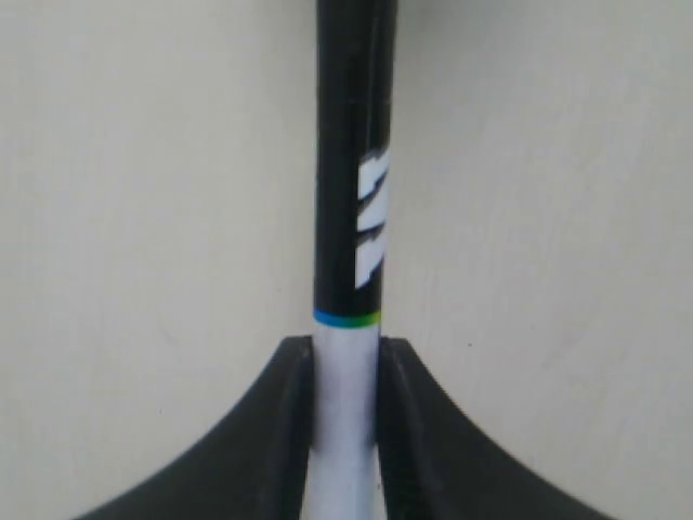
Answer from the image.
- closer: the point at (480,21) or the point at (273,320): The point at (480,21)
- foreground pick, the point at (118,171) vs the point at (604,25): The point at (604,25)
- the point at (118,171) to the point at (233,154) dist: 0.037 m
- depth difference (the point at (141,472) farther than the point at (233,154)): 0.032 m
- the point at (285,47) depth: 0.146 m
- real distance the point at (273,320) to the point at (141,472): 0.077 m
